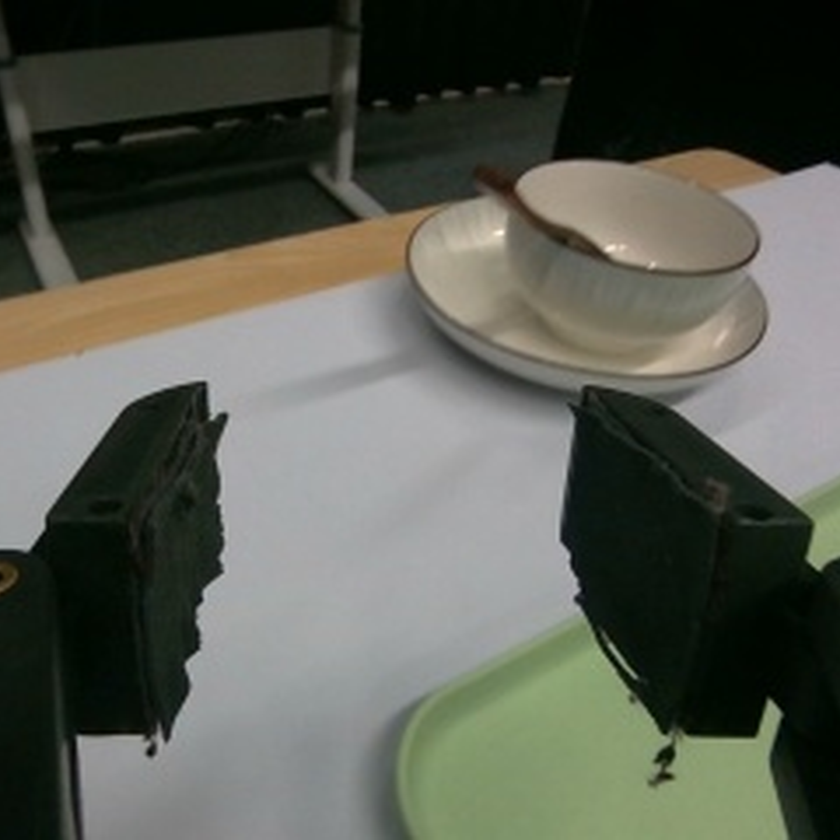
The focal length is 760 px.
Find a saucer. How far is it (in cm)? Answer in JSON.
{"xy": [463, 274], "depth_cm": 42.4}
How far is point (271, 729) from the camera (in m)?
0.232
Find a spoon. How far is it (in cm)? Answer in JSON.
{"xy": [565, 236], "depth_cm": 33.7}
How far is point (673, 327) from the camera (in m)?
0.338
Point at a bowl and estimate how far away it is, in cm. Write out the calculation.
Pixel: (617, 299)
Edges: (509, 226), (734, 293)
Size in pixels = √((734 - 509)² + (293 - 226)²) = 235 px
Real size ≈ 10.1 cm
Depth = focal length · real size / size in pixels = 760 · 10.1 / 235 = 32.7 cm
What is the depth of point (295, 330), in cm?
39.5
